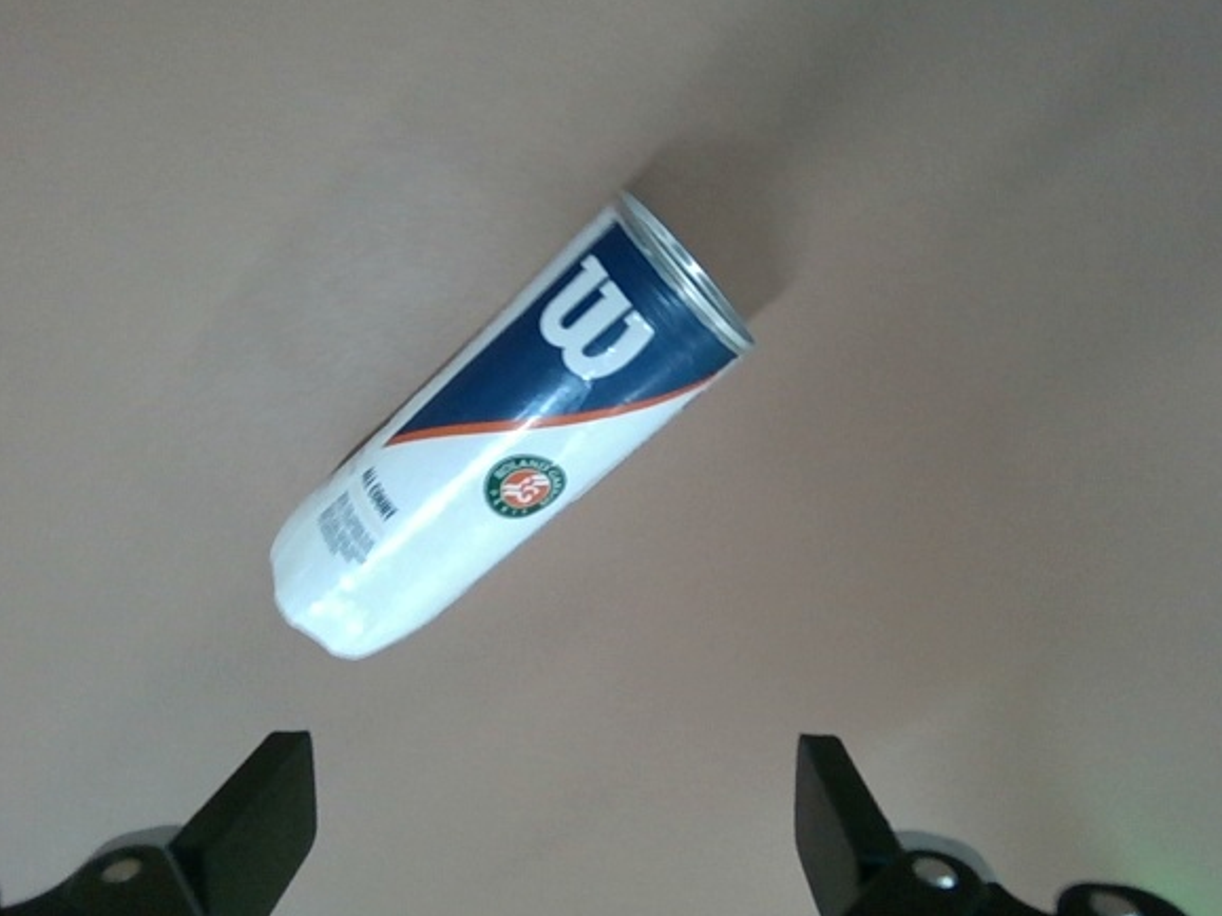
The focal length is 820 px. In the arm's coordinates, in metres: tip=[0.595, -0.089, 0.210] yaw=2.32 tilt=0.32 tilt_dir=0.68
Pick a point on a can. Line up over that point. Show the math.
Can: pixel (621, 332)
Where the gripper would land: (586, 476)
Offset right in the image ≈ 0.013 m
Offset up in the image ≈ 0.056 m
Image right, in the arm's axes = (cos(yaw), sin(yaw)) = (cos(2.32), sin(2.32)) = (-0.681, 0.732)
Image up, in the arm's axes = (-sin(yaw), cos(yaw)) = (-0.732, -0.681)
Move = offset right * image right + offset up * image up = 0.013 * (-0.681, 0.732) + 0.056 * (-0.732, -0.681) = (-0.050, -0.029) m
Goal = tip + move = (0.595, -0.089) + (-0.050, -0.029) = (0.545, -0.118) m
Distance to move = sqrt((-0.050)^2 + (-0.029)^2) = 0.058 m
Already lined up (within 0.02 m)? 0.058 >= 0.02, so no
